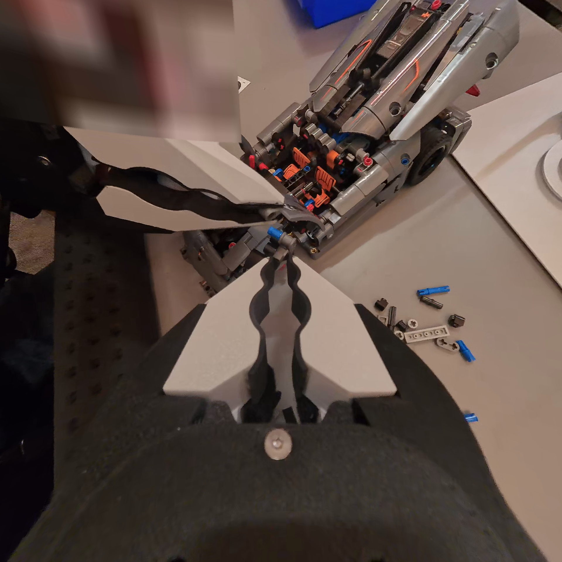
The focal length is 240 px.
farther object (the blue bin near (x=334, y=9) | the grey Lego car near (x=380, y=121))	the blue bin
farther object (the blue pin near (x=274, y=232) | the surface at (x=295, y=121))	the surface at (x=295, y=121)
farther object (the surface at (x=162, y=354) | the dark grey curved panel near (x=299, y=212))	the dark grey curved panel near (x=299, y=212)
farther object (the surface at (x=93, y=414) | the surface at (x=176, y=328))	the surface at (x=93, y=414)
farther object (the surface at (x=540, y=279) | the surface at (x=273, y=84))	the surface at (x=273, y=84)
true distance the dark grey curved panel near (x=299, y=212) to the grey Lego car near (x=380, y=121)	10.0 centimeters
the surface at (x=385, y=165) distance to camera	18.4 centimeters
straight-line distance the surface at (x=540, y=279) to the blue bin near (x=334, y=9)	39.6 centimeters
